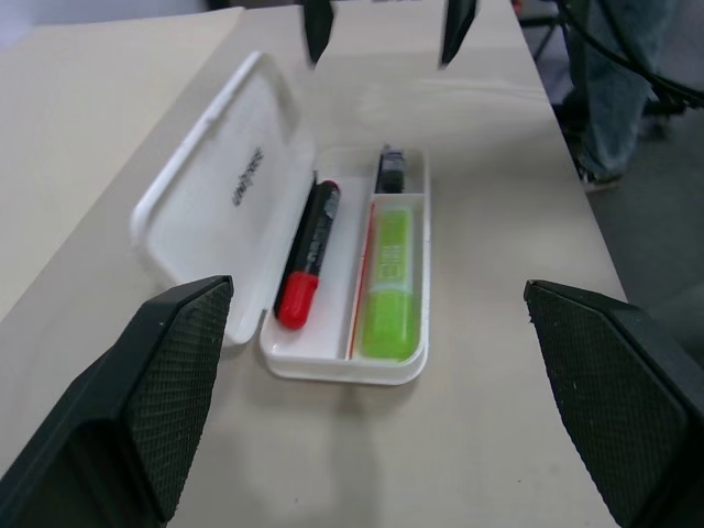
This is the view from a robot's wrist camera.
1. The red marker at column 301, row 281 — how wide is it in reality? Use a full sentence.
To grasp the red marker at column 301, row 281, the gripper must open about 0.6 in.
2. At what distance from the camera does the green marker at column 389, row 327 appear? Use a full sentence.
The green marker at column 389, row 327 is at a depth of 8.3 in.
